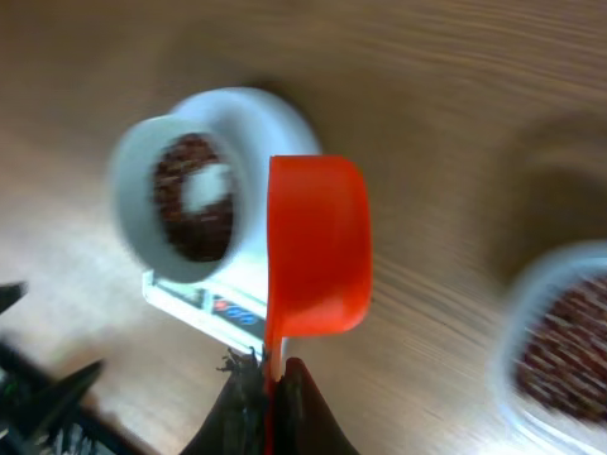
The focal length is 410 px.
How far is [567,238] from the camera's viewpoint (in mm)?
271

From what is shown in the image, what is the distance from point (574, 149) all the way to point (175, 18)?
0.325 metres

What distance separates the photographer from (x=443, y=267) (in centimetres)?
30.4

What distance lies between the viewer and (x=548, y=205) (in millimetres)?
271

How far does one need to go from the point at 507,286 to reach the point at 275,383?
0.835 ft

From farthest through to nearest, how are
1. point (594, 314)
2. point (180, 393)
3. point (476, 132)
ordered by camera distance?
point (180, 393) > point (476, 132) > point (594, 314)

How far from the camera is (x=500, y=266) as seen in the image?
28.9cm

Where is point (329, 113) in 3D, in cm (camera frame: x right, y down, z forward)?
(1.9, -8.8, 31.6)

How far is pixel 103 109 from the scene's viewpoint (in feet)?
1.333

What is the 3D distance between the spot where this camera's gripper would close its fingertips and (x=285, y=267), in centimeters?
2.8

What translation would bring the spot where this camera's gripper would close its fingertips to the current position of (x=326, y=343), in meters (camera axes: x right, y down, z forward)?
(0.026, 0.065, 0.259)

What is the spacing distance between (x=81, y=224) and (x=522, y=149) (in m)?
0.436

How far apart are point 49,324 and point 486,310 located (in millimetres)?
511

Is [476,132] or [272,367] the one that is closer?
[272,367]

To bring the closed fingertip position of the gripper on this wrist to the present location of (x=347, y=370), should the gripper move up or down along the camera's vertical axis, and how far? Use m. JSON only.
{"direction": "down", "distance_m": 0.087}

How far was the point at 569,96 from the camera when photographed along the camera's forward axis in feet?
0.841

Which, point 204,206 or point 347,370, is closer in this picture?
point 204,206

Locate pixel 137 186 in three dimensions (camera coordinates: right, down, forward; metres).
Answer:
(-0.133, -0.033, 0.320)

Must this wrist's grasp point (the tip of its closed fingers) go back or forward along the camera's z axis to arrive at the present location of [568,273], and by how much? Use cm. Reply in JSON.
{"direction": "forward", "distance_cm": 11.7}

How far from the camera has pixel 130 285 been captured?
0.438 meters

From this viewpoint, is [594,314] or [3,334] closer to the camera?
[594,314]

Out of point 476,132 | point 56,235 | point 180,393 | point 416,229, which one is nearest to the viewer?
point 476,132

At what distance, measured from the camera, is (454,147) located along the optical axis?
28.6 cm

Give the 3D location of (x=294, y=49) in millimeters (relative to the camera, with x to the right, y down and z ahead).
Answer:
(-8, -138, 317)

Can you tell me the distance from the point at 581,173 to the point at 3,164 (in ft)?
1.960

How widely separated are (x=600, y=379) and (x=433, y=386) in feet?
0.383

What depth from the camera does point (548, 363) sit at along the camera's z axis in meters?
0.235
